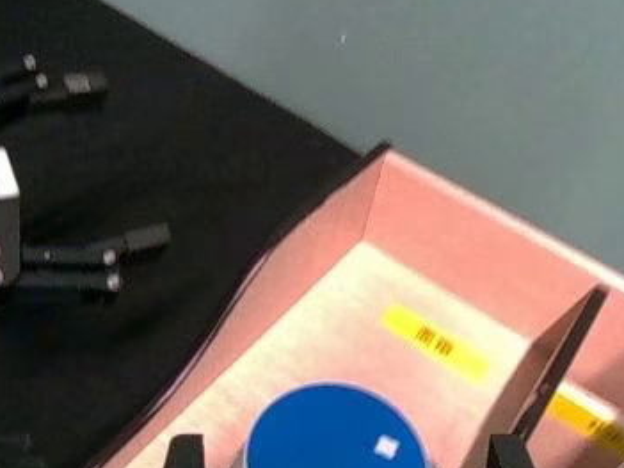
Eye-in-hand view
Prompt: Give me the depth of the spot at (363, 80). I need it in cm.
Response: 51.1cm or so.

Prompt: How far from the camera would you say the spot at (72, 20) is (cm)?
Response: Somewhere near 61.2cm.

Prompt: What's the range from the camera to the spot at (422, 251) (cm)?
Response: I'd say 32.4cm.

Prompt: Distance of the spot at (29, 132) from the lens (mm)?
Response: Its depth is about 497mm.

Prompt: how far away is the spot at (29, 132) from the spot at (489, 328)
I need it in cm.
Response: About 35.4cm, straight-line.

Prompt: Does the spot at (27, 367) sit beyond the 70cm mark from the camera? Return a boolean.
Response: False

